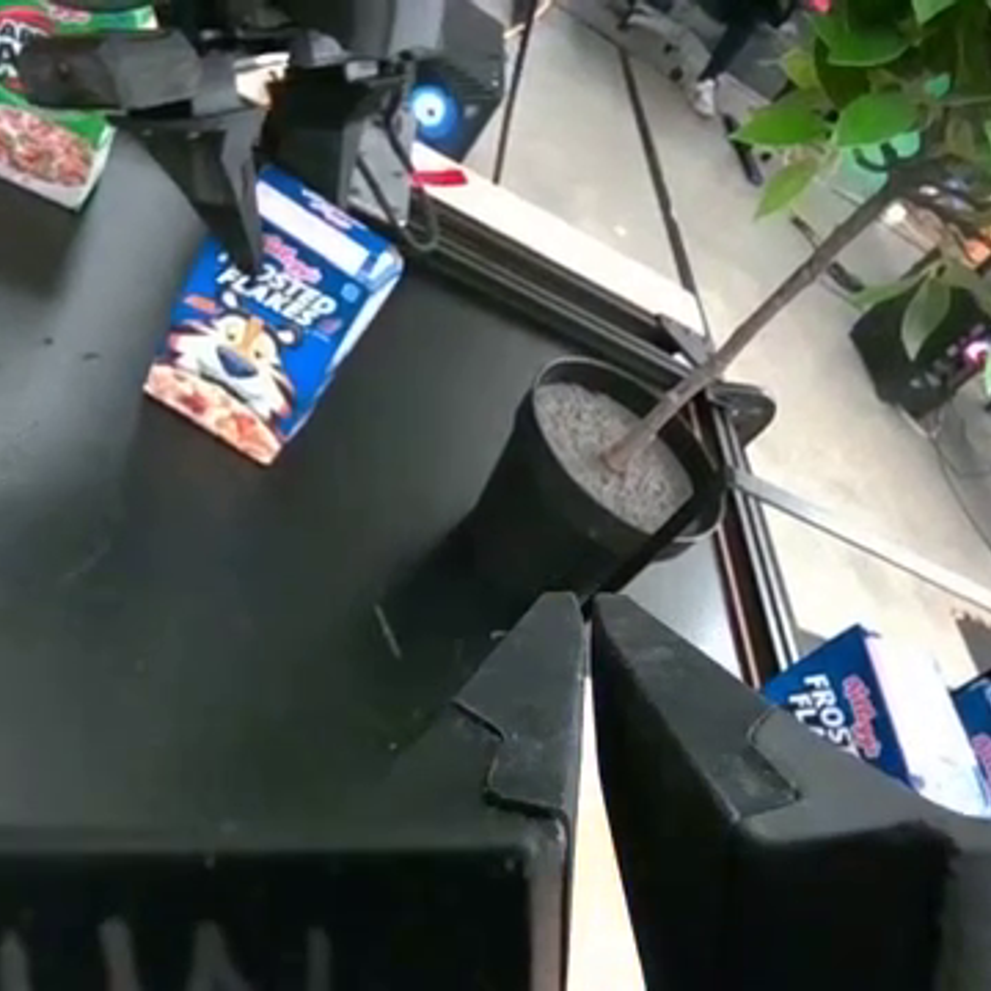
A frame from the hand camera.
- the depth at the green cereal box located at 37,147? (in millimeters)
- Around 466 millimeters.
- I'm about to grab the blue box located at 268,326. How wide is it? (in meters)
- That'd be about 0.07 meters.
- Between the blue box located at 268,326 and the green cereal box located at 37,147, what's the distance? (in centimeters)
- roughly 19 centimeters
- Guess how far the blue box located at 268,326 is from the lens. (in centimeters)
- Around 40 centimeters.
